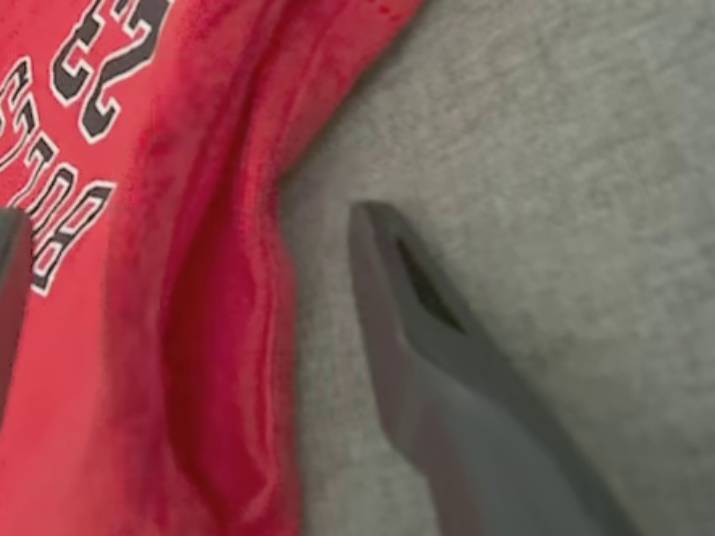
At which pixel can you see the garment, and how far away, in m?
<97, 73>, 0.147 m
Estimate the true distance between point <443, 249> and point <333, 528>.
Approximately 0.040 m.
